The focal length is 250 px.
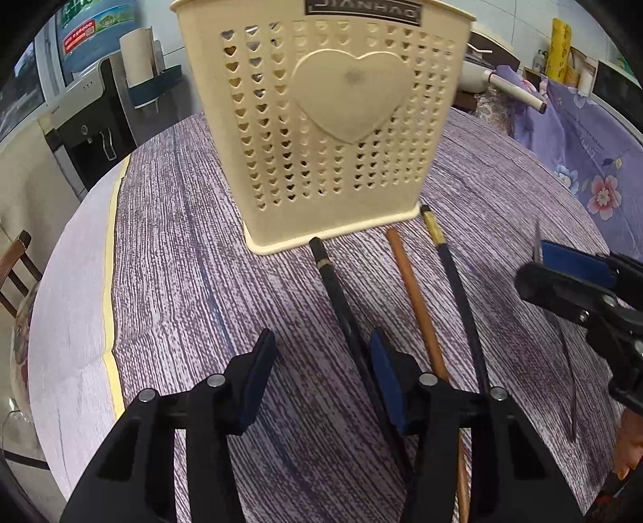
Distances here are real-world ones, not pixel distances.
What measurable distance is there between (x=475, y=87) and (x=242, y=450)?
2.780 ft

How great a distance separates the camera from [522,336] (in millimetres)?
117

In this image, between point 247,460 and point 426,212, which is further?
point 426,212

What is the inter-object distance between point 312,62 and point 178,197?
0.617 feet

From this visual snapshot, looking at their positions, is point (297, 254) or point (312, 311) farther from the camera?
point (297, 254)

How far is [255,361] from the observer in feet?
0.296

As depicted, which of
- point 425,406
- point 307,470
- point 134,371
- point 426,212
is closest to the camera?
point 425,406

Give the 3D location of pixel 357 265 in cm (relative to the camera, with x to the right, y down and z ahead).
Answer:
(2.2, -0.3, 15.2)

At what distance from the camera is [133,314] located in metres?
0.133

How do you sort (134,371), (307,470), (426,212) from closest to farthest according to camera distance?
(307,470) → (134,371) → (426,212)

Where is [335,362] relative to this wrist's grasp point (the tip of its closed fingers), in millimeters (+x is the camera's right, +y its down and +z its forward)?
(7, 12, -12)

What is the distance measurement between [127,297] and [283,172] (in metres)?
0.144

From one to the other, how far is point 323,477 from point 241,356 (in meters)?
0.070

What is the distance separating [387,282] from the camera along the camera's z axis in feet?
0.476

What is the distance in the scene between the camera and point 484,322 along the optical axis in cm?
12.6

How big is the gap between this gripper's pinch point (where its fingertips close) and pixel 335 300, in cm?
2.1

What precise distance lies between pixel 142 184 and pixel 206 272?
0.186 metres

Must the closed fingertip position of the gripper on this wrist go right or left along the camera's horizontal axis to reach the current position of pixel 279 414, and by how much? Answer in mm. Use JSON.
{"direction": "left", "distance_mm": 20}

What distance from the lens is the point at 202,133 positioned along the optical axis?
29.2 cm

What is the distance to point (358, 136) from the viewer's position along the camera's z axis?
109mm

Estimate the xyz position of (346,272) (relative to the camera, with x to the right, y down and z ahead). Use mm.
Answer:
(15, 1, 150)

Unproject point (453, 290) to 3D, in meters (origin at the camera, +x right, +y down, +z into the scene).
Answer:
(0.082, 0.013, 0.139)

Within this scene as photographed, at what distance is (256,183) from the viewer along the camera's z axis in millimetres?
116

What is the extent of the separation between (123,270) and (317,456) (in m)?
0.192

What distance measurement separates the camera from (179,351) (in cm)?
12.0

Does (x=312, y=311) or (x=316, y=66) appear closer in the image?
(x=316, y=66)

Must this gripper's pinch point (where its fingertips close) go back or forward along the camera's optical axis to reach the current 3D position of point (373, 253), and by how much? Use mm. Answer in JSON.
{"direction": "forward", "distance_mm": 27}
